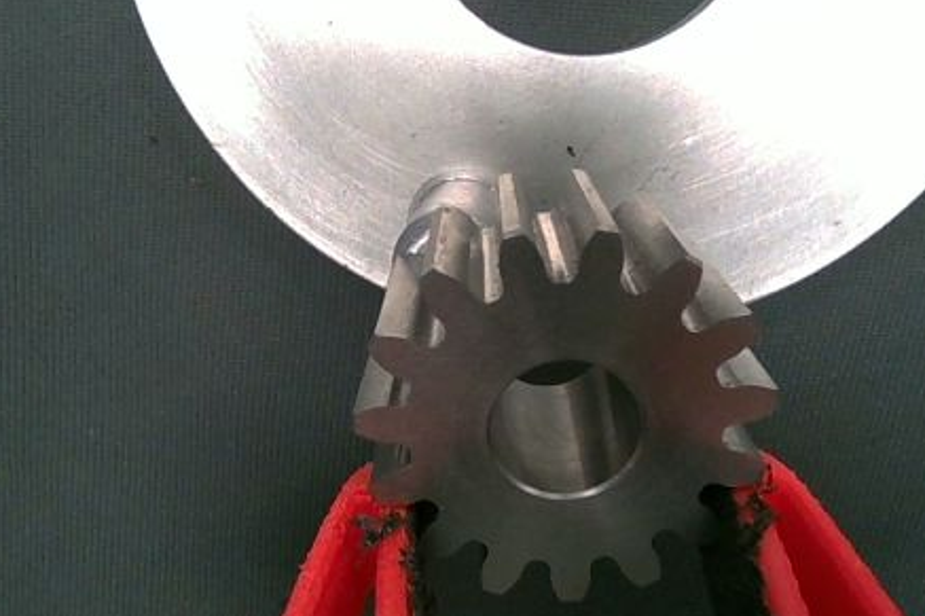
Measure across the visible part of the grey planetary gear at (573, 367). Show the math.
True span ≈ 3.4 cm
Edges: (432, 502), (691, 256)
Span in pixels = √((691 - 432)² + (502 - 256)²) = 357 px
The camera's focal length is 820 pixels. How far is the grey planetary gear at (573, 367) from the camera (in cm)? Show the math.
Depth = focal length × true span / span in pixels = 820 × 3.4 / 357 = 7.8 cm
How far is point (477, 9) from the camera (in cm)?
12.1
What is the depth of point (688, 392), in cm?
7.7
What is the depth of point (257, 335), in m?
0.136
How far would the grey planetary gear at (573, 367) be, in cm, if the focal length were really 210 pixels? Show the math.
Depth = focal length × true span / span in pixels = 210 × 3.4 / 357 = 2.0 cm
